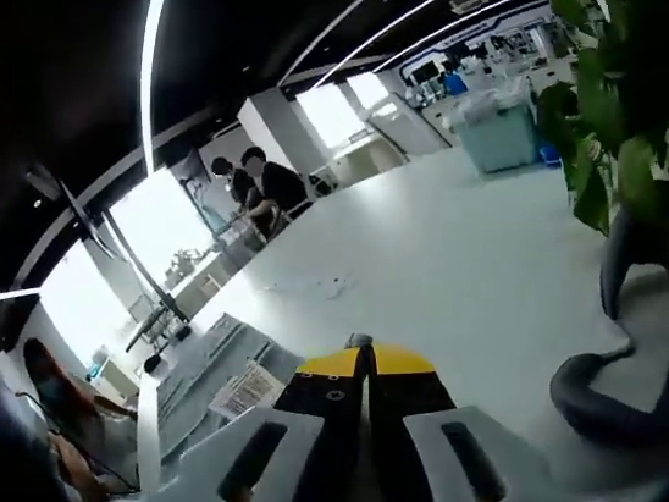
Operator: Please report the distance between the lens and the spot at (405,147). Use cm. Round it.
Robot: Around 115 cm
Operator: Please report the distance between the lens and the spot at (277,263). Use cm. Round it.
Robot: Around 81 cm
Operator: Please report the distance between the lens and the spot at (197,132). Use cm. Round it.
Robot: Around 404 cm
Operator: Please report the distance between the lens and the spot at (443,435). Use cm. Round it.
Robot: Around 5 cm
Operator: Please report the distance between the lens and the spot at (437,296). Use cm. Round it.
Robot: Around 28 cm
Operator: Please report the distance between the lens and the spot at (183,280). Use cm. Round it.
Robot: Around 296 cm
